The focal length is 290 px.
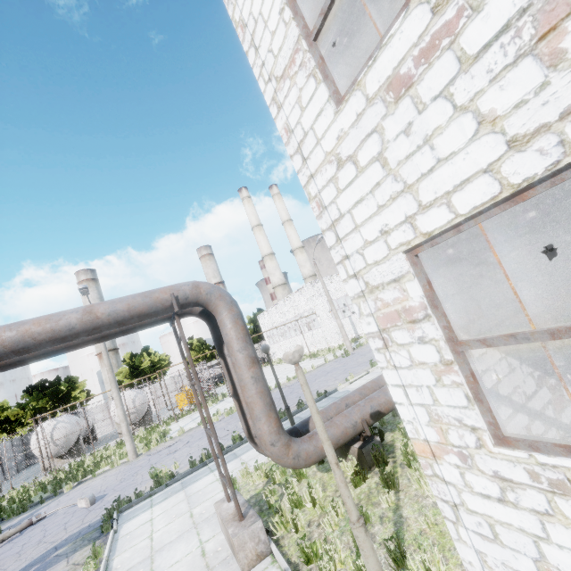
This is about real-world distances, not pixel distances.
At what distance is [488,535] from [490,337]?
91.1 inches

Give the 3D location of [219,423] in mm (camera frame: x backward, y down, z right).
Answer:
(-17344, 8374, -4038)

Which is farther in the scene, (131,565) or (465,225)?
(131,565)

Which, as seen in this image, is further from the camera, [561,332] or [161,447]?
[161,447]

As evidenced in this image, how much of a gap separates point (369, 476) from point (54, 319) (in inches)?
274

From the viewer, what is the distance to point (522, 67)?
1.96 meters

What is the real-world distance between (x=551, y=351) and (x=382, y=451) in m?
3.88

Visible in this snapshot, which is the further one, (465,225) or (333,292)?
(333,292)

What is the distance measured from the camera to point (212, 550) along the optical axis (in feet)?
19.2

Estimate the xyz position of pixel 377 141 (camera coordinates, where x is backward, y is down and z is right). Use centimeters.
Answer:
(-304, -154, 98)

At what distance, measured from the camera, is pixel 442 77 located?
2381 mm

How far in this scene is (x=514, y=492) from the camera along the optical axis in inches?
108

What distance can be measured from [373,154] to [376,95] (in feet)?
1.83

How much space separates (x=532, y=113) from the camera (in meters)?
1.97

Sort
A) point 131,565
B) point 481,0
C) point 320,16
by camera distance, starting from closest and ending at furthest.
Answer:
point 481,0
point 320,16
point 131,565

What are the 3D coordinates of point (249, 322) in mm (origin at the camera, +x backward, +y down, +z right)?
(-53906, 6991, -6823)

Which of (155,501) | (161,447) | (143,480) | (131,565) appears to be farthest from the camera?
(161,447)

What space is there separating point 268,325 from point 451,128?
43.4 m

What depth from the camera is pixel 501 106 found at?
6.89 feet

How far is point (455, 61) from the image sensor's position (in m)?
2.27

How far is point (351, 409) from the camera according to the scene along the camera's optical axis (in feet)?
22.7

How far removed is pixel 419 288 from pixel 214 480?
378 inches

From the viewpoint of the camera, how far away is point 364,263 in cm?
364
